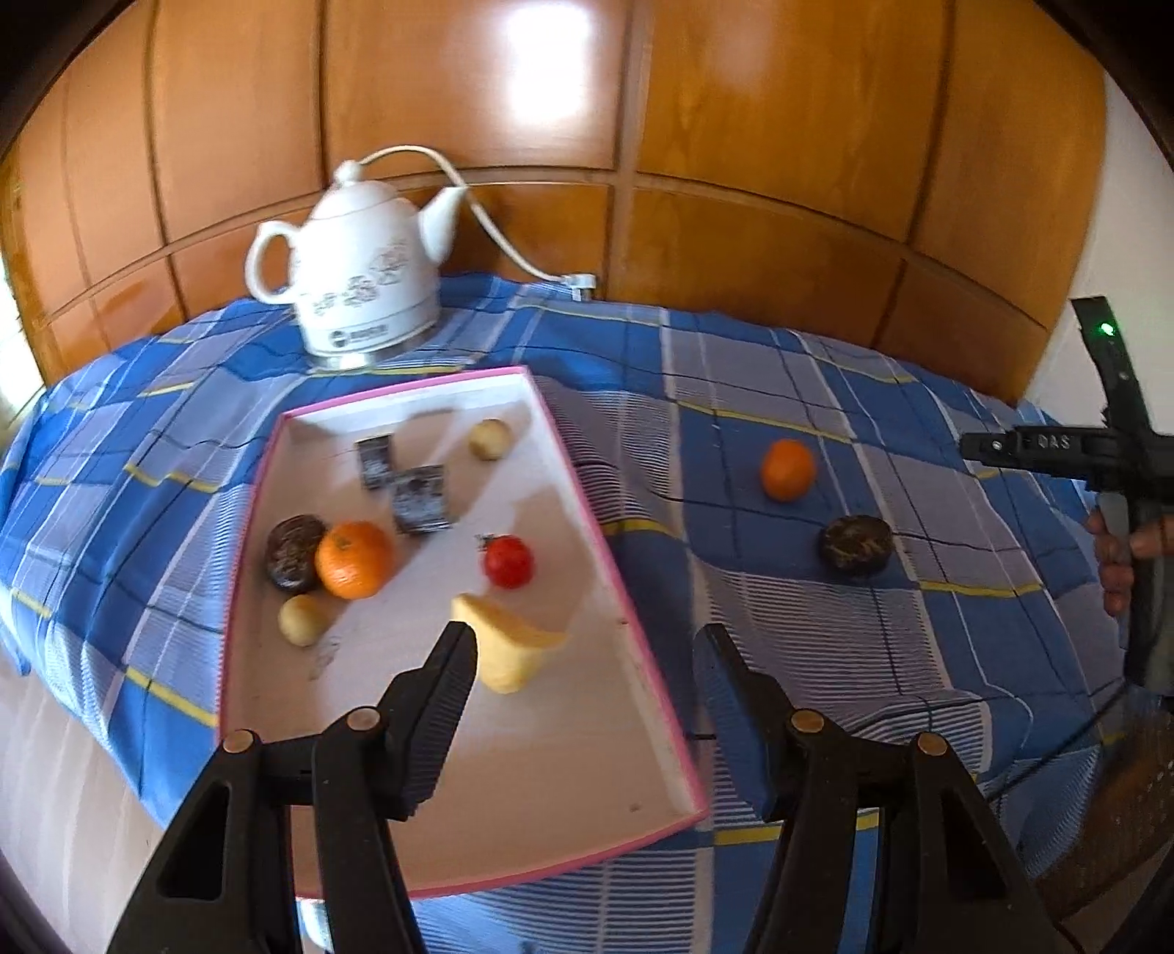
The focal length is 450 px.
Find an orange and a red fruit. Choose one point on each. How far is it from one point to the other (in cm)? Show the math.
Orange: at (356, 555), depth ≈ 19.1 cm
Red fruit: at (507, 561), depth ≈ 20.9 cm
Offset in the image plane ≈ 7.0 cm
Depth offset = 20.9 − 19.1 = 1.8 cm
Distance = √(offset in the image plane² + depth offset²) = √(7.0² + 1.8²) = 7.2 cm
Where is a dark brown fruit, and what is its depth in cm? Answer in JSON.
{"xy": [291, 544], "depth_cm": 20.1}
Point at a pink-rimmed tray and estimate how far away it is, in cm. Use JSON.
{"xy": [569, 773], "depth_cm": 16.2}
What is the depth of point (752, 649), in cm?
20.8
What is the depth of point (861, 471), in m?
0.32
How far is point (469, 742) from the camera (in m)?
0.17
